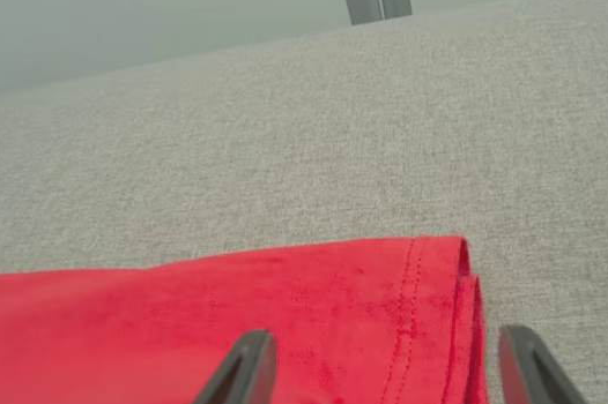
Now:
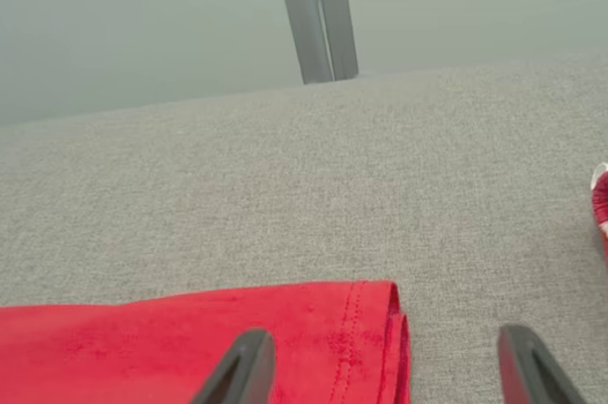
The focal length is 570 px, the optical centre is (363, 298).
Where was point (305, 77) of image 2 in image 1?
[354, 19]
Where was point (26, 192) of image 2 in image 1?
[57, 149]
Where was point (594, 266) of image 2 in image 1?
out of view
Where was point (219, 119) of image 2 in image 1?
[260, 64]
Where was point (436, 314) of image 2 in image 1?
[514, 276]
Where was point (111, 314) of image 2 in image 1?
[139, 279]
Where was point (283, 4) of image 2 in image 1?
out of view
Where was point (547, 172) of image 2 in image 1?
out of view
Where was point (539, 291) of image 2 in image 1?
out of view
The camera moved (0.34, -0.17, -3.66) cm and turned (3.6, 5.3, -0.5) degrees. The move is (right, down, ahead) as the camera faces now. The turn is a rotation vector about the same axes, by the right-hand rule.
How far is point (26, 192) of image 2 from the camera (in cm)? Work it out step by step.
Same point in image 1: (57, 149)
Lens distortion: small
Without the rotation = (57, 149) rotated by (-3.6, -5.3, 0.5) degrees = (-8, 176)
Shift in x = -8 - 26 = -34 px
Pixels from centre = -8 - 363 = -371 px
Depth = (focal length * move right - pixels from centre * move ahead) / shift = (570 * 0.34 - (-371) * (-3.66)) / (-34) = (193.8 - 1357.86) / (-34) = -1164.06 / (-34) = 34.2 cm
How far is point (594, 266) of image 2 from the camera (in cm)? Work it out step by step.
Same point in image 1: out of view, so can't triangulate
Estimated depth ≈ 24.6 cm
